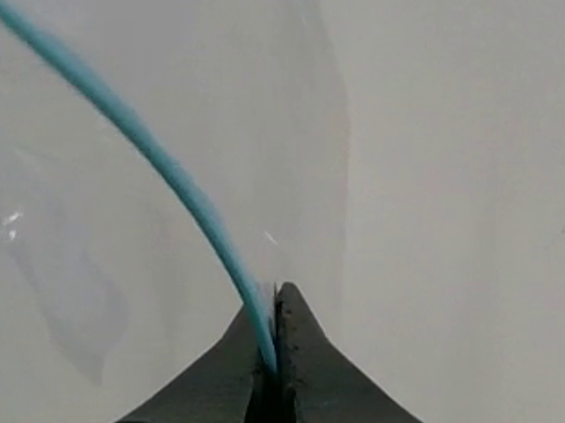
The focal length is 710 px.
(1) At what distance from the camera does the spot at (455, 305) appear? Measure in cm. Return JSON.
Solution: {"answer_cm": 46.3}
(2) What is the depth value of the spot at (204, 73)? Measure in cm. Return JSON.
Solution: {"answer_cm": 50.5}
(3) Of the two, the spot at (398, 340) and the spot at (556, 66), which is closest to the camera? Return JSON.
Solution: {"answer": "spot at (398, 340)"}
